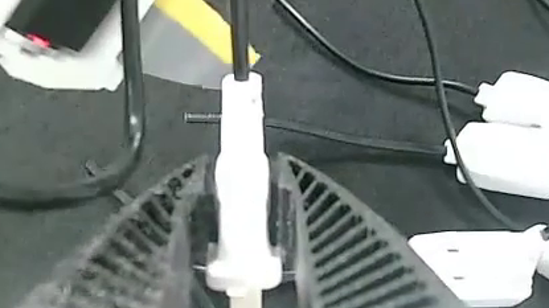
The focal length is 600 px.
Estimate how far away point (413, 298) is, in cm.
8.7
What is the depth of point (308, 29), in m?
0.33
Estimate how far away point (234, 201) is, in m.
0.13
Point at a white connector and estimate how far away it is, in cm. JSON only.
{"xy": [244, 269], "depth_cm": 12.5}
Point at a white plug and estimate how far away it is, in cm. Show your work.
Location: (488, 269)
Edges: (476, 231), (480, 306)
Size in the image = sqrt((480 - 476)**2 + (306 - 231)**2) = 75 px
Physical size ~ 3.3 cm
Distance = focal length * physical size / size in the image = 600 * 3.3 / 75 = 26.4 cm
